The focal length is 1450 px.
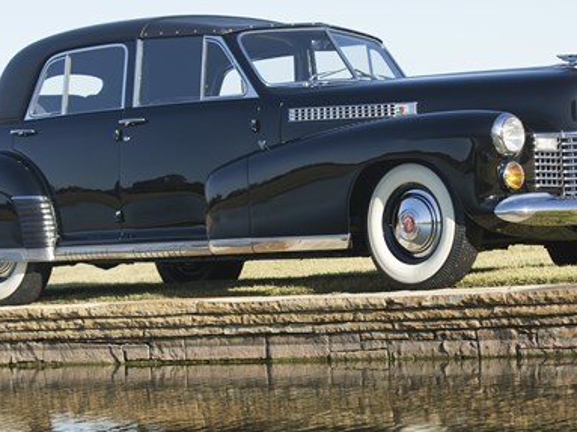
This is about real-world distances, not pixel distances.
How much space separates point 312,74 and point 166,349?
2241 millimetres

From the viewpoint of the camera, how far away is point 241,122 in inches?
399

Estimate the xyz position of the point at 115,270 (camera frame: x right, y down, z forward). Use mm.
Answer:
(-2259, 708, 18949)

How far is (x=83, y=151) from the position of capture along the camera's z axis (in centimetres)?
1090

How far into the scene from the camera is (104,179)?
10.8 meters

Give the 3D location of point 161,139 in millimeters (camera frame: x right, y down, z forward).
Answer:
(-909, -551, 10473)

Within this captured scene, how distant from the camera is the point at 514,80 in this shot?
9561mm

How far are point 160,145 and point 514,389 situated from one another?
155 inches

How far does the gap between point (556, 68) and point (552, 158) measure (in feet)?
2.40

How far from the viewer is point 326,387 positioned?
26.6 feet

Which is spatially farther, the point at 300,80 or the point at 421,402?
the point at 300,80

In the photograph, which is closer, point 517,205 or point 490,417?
point 490,417

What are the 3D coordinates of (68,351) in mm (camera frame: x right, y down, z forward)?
(-1556, 959, 10263)

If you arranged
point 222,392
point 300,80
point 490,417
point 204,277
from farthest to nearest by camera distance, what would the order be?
point 204,277, point 300,80, point 222,392, point 490,417

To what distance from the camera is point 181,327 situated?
32.2 ft

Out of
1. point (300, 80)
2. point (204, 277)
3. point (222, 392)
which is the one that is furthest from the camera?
point (204, 277)

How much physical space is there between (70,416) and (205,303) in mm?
1997

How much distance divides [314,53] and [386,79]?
55 cm

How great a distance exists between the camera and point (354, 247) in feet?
31.9

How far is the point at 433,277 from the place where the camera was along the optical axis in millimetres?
9358

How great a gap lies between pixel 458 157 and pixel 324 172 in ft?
3.14

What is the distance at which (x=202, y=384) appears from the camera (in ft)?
28.6

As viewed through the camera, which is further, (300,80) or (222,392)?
(300,80)
